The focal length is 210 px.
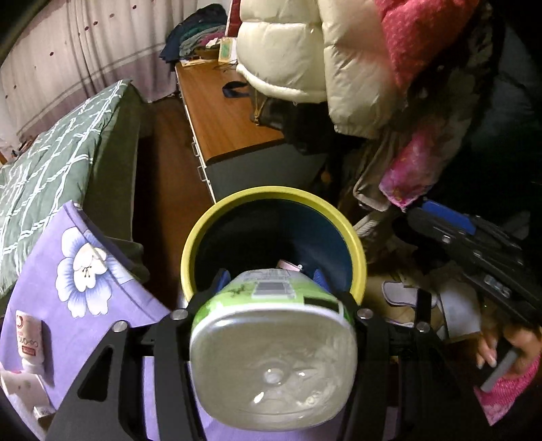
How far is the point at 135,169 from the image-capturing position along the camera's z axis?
1.02 metres

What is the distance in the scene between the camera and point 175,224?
3.683 feet

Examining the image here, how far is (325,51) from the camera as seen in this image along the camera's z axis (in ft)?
0.57

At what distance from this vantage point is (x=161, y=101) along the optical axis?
6.769 ft

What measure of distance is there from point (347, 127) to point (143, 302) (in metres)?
0.32

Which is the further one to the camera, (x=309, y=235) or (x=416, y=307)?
(x=416, y=307)

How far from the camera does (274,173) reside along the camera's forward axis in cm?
66.2

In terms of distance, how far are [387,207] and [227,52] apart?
4.747 feet

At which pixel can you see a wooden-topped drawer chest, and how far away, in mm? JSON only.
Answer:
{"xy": [223, 115], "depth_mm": 658}

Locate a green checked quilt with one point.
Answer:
(50,159)

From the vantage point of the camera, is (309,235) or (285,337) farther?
(309,235)

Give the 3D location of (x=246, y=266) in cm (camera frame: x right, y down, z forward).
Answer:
(-4.3, 7.9, 38.6)

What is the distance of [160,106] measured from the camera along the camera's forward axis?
6.492 feet

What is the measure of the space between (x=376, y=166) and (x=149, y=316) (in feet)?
1.23

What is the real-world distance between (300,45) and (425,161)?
0.723 ft

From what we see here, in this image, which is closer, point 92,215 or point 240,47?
point 240,47

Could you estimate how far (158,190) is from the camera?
1.26 metres

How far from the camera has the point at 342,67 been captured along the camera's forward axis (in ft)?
0.58

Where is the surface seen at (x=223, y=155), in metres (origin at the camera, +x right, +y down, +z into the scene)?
(-0.125, -0.187, 0.540)
